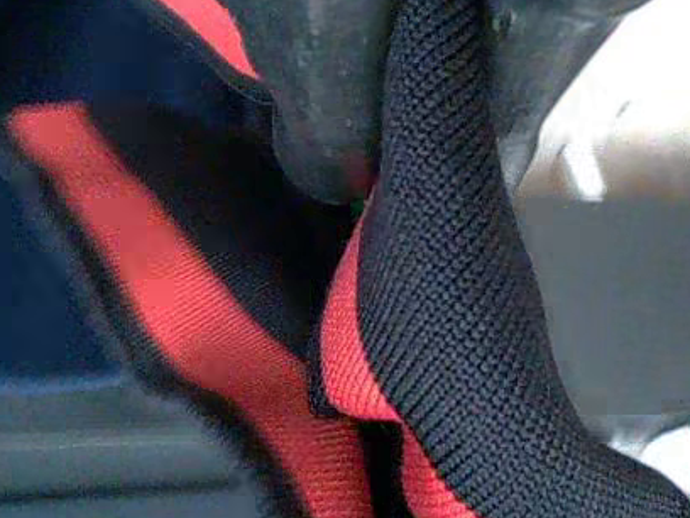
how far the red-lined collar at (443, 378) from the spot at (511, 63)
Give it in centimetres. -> approx. 3.2 cm
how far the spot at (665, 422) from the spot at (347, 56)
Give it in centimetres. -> approx. 82.9 cm
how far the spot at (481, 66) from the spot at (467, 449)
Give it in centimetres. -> approx. 3.3 cm
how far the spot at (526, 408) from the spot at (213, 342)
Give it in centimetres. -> approx. 4.2 cm
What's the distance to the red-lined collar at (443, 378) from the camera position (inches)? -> approx. 2.2 in
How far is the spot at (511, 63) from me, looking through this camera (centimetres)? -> approx. 6.5 cm
